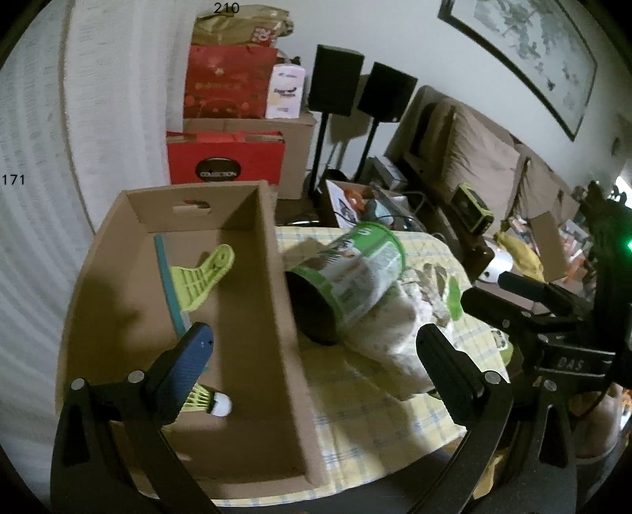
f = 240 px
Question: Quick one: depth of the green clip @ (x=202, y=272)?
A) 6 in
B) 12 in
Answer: B) 12 in

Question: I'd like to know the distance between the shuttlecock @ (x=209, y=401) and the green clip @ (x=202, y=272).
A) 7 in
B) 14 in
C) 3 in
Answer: A) 7 in

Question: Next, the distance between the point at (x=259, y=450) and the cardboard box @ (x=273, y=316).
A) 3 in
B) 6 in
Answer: B) 6 in

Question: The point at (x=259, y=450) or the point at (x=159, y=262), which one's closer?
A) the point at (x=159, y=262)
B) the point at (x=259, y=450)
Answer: B) the point at (x=259, y=450)

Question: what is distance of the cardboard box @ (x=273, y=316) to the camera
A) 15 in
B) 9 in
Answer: B) 9 in

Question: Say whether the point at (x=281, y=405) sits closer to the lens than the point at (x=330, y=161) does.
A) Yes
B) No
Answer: A) Yes

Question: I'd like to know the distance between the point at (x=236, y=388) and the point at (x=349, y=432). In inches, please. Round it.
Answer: 5 in.

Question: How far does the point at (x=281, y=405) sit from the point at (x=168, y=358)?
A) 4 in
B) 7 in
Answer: B) 7 in

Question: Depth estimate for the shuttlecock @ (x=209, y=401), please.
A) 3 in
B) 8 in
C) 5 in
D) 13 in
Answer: B) 8 in

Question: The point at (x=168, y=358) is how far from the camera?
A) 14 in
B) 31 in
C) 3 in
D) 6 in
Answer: C) 3 in

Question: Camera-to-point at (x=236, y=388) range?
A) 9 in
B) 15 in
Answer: A) 9 in

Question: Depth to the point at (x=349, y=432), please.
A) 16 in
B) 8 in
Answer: B) 8 in

